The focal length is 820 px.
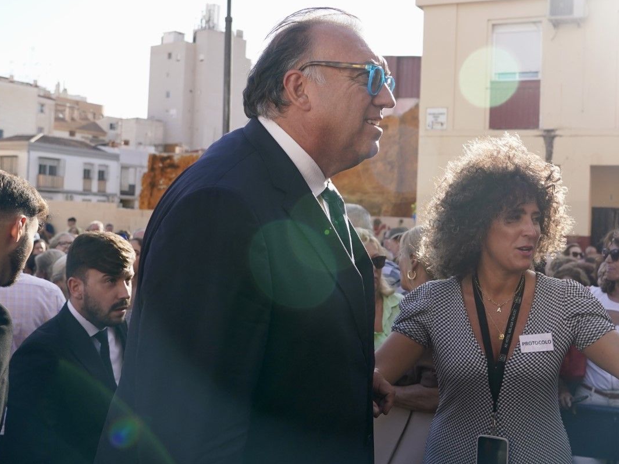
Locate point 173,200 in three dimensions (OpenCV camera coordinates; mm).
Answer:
(-299, -70, 1836)

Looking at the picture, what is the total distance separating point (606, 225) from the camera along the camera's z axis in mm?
16523

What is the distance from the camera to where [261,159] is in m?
1.96

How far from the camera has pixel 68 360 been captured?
11.8ft

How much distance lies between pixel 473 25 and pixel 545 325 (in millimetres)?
14802

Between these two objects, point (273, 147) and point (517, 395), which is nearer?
point (273, 147)

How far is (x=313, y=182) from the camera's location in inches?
82.7

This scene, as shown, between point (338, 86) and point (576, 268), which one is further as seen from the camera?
point (576, 268)

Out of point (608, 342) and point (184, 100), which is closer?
point (608, 342)

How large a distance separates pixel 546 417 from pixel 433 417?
0.64m

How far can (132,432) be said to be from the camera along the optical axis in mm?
1766

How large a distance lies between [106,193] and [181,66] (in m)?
13.3

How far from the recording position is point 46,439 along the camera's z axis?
11.2ft

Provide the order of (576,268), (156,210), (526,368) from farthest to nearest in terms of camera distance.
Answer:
1. (576,268)
2. (526,368)
3. (156,210)

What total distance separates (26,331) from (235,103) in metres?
67.2

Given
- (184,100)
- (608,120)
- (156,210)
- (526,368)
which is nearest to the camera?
(156,210)

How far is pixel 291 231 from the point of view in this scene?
1.87 m

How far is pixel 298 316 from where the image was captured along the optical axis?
1.83 meters

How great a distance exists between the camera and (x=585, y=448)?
4.97 m

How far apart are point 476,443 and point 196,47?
68.7 metres

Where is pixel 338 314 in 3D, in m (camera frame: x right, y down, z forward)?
(0.07, 0.19, 1.89)

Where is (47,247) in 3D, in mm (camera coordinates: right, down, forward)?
(-2862, 167, 9216)

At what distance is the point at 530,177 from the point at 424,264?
575mm
